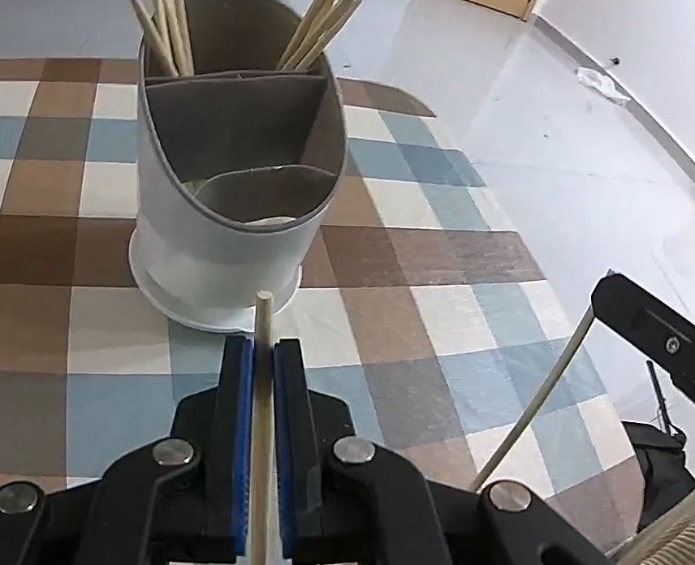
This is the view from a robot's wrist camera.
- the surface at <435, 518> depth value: 6.7 centimeters
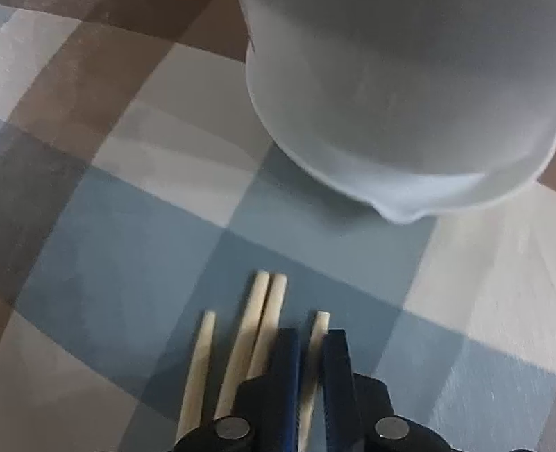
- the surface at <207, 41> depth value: 16.5 centimeters
